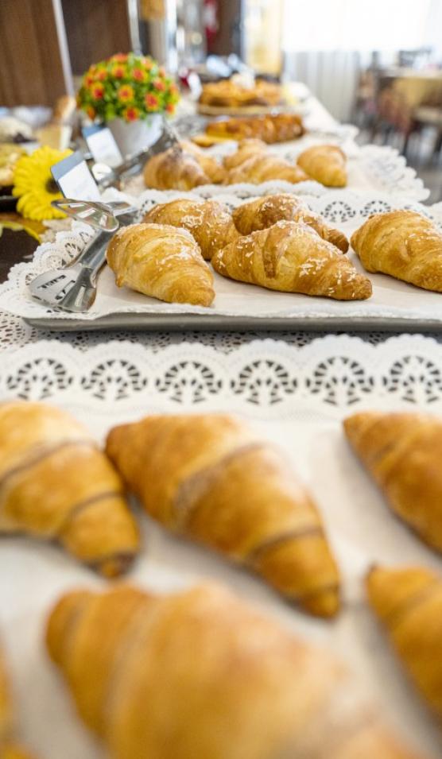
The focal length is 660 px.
Estimate the true distance between pixel (194, 389) and the yellow flower seen at (37, 183). Answer in a sentence.
From pixel (194, 389) to the yellow flower seen at (37, 183) it is 45 centimeters.
How far into the scene is the yellow flower seen at (37, 183), counting from the camera? Answer in a sentence.
The yellow flower seen at (37, 183) has a depth from the camera of 80 centimeters.
Which is nearer to us in this shot, pixel (194, 389) or the pastry tongs seen at (90, 259)? Answer in a sentence.
For pixel (194, 389) versus the pastry tongs seen at (90, 259), closer to the camera is pixel (194, 389).
If I'm looking through this camera, how far away is the small white label card seen at (75, 178)? Answer in a sentence.
The distance between the lens and the small white label card seen at (75, 178) is 68 centimeters.
pixel (34, 591) further from lens than pixel (196, 213)
Answer yes or no.
No.
Range to pixel (164, 573)? Answer in a sentence.
In this image, the depth of pixel (164, 573) is roughly 38 centimeters.
